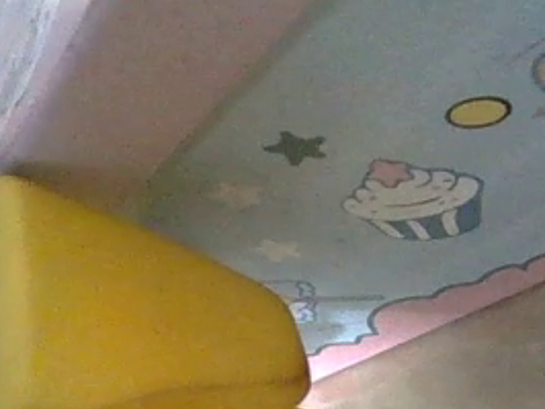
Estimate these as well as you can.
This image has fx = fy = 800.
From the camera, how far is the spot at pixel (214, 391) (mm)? About 83 millimeters
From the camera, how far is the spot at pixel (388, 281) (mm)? About 116 millimeters
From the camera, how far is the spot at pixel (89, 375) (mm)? About 72 millimeters
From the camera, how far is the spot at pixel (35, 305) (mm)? About 75 millimeters
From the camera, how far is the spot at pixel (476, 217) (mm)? About 100 millimeters
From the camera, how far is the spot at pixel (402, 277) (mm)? About 114 millimeters
